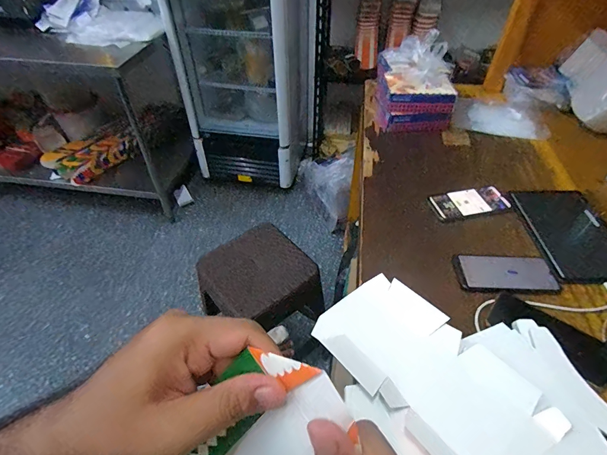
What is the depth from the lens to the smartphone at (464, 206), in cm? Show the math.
Edges: (432, 209), (504, 196)
Real size across the view ~ 15.8 cm
Apparent size = sqrt((504 - 432)**2 + (209 - 196)**2) = 73 px
Focal length ~ 350 px
Depth = focal length * real size / apparent size = 350 * 15.8 / 73 = 75.8 cm
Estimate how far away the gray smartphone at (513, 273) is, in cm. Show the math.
Edges: (456, 272), (554, 276)
Real size across the view ~ 17.7 cm
Apparent size = sqrt((554 - 456)**2 + (276 - 272)**2) = 98 px
Depth = focal length * real size / apparent size = 350 * 17.7 / 98 = 63.2 cm
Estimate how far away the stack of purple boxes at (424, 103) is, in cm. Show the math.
Edges: (376, 93), (456, 93)
Real size across the view ~ 22.9 cm
Apparent size = 456 - 376 = 80 px
Depth = focal length * real size / apparent size = 350 * 22.9 / 80 = 100.2 cm
